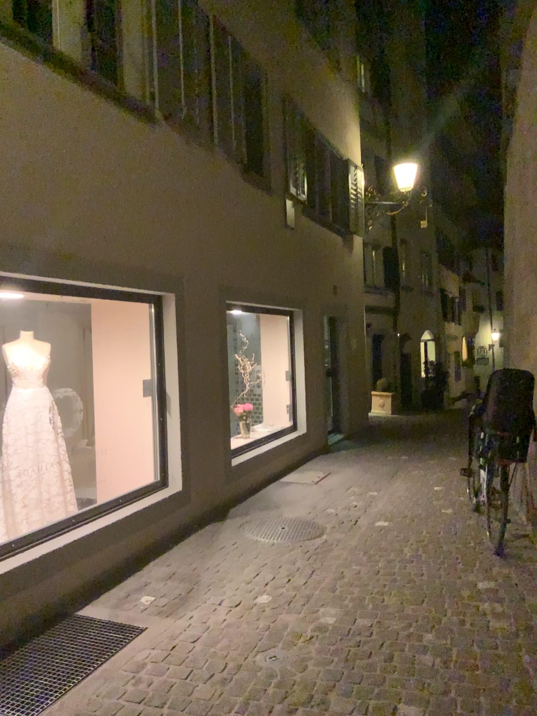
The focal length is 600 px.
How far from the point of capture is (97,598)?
3768mm

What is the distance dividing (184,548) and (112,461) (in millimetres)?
876

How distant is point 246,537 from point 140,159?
3140 millimetres

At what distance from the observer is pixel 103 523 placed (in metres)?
4.18

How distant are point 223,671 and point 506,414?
2504 millimetres

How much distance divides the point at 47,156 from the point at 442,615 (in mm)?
3577

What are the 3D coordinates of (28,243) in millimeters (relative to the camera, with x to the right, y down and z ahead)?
(-1425, -636, 3549)

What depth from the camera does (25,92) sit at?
3529 millimetres

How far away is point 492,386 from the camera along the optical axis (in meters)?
4.19

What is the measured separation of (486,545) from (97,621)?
2.65 metres

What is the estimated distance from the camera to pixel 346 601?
358cm

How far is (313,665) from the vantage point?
9.53 feet

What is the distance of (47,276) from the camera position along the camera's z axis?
12.2 ft

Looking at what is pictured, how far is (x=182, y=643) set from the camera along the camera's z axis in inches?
126

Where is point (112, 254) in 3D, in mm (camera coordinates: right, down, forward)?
(-1126, -693, 4316)

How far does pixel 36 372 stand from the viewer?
15.4ft

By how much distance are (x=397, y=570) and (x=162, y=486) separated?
2027 millimetres

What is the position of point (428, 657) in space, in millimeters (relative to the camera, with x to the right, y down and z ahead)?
(783, 1497, 2906)
